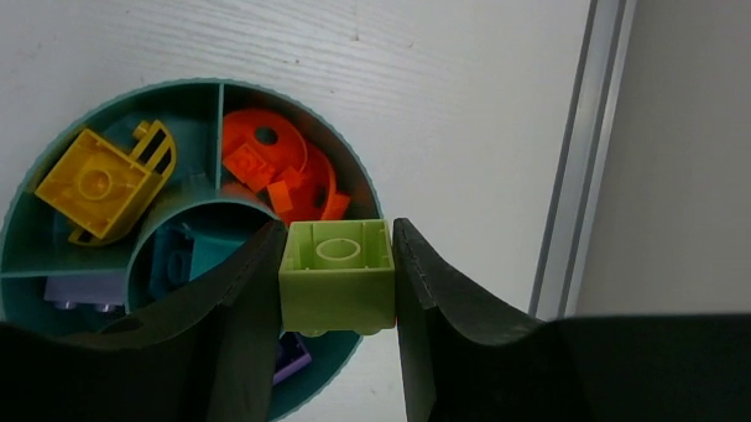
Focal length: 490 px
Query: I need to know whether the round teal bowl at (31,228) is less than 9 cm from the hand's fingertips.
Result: No
